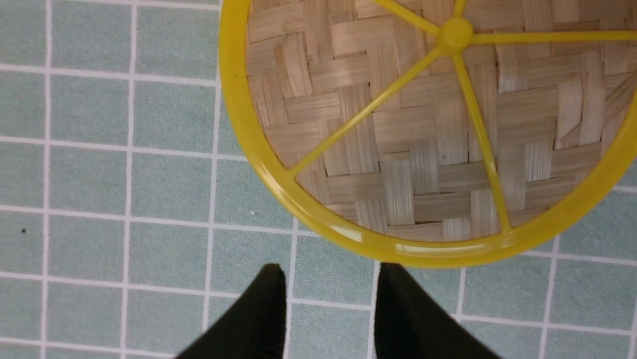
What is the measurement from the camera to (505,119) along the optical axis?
0.210 metres

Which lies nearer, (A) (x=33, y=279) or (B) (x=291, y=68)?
(B) (x=291, y=68)

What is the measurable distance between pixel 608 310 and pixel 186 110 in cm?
25.5

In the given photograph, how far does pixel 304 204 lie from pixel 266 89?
0.060 meters

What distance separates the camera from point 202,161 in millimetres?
246

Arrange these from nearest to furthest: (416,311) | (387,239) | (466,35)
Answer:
(416,311), (466,35), (387,239)

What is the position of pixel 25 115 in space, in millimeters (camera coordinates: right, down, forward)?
(-162, -38, 247)

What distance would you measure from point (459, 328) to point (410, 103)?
142 mm

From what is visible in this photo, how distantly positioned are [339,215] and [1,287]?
0.198m

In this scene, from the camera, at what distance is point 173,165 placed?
24.7 cm

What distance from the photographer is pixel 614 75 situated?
0.705ft

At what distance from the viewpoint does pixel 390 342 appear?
9.8cm

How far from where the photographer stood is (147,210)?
0.819 feet

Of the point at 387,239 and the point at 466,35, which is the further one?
the point at 387,239

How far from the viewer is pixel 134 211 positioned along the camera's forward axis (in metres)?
0.250

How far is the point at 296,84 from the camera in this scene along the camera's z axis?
8.54 inches

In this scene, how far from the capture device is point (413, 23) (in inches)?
7.94

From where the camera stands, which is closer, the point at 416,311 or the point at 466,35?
the point at 416,311

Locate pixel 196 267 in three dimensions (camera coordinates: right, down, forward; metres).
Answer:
(-0.070, 0.046, 0.252)

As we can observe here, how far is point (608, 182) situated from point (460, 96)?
90mm

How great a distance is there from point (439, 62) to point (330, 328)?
0.500ft

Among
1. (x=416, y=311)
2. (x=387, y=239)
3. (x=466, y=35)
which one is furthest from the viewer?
(x=387, y=239)

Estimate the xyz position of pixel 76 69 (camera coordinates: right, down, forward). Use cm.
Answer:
(-13.2, -6.2, 24.4)
